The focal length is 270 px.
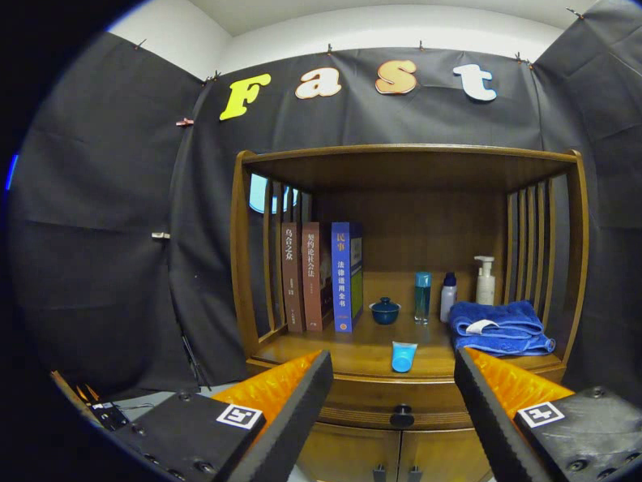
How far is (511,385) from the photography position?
0.239ft

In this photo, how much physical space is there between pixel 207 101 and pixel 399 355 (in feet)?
5.615

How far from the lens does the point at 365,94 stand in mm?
1007

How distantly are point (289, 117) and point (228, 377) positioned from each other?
1.533 metres

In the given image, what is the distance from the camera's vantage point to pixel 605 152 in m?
0.464

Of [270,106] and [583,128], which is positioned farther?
[270,106]

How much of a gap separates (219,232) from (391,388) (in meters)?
1.080

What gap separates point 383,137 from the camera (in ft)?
3.214

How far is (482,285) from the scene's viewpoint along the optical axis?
1.700 ft

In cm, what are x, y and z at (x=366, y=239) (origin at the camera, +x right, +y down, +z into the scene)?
(12.1, -0.4, 69.9)

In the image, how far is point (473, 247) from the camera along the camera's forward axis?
614mm

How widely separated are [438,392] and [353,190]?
1.854 ft

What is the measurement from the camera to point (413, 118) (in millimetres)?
942

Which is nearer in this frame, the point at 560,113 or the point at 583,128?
the point at 583,128

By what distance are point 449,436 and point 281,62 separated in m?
1.809

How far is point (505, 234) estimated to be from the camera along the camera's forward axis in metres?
0.587

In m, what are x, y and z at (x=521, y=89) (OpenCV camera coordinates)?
(0.866, -0.854, 0.783)

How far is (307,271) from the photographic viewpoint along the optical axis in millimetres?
561

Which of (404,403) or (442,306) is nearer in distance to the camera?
(404,403)

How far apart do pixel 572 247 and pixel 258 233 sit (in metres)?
1.053

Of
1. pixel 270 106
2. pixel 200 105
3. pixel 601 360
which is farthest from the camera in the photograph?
pixel 200 105

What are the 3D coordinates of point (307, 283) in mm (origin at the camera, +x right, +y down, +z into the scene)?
(-31, 103, 562)

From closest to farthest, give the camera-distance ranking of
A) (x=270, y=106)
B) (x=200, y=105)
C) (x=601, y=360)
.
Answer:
(x=601, y=360)
(x=270, y=106)
(x=200, y=105)
